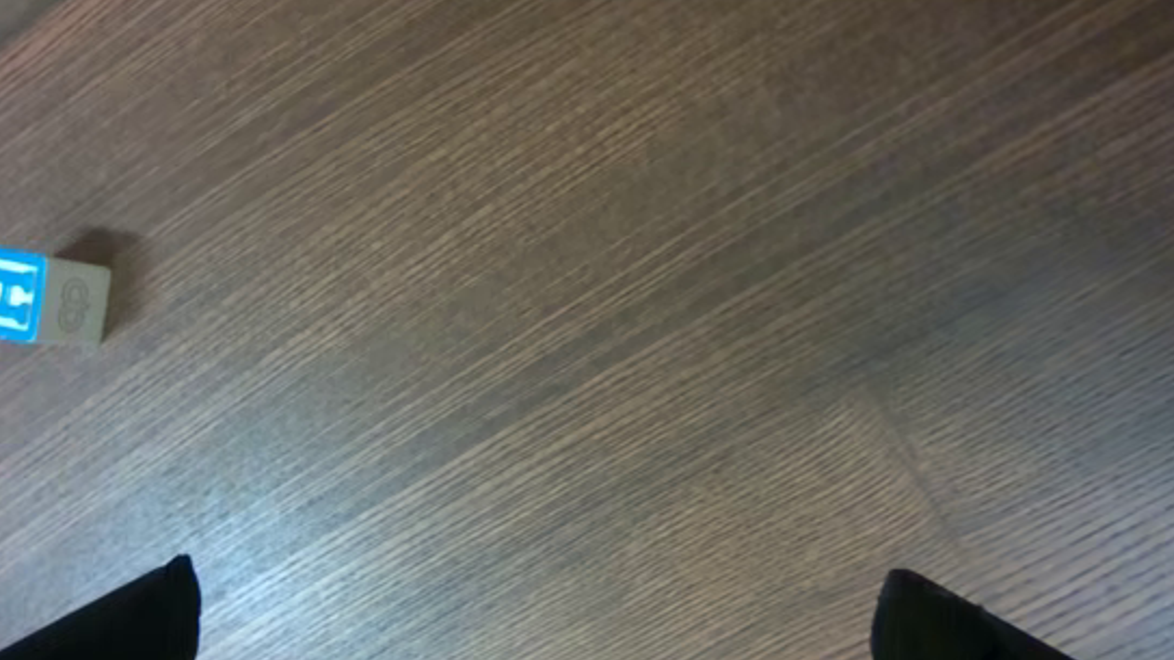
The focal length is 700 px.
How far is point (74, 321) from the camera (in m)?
0.254
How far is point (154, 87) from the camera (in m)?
0.267
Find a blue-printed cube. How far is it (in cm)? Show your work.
Location: (35, 295)
Opposite edges: (29, 343), (43, 256)
Size in the image = √((43 − 29)² + (343 − 256)²) = 88 px
Physical size ≈ 3.0 cm
Distance = focal length × physical size ÷ size in the image = 700 × 3.0 ÷ 88 = 23.9 cm
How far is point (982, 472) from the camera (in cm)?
21.6
